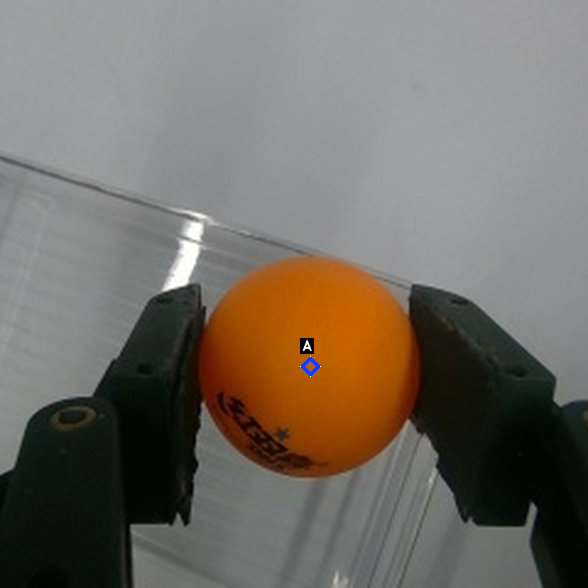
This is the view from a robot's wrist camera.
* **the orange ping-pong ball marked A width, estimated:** 3.4cm
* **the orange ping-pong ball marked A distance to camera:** 7.3cm
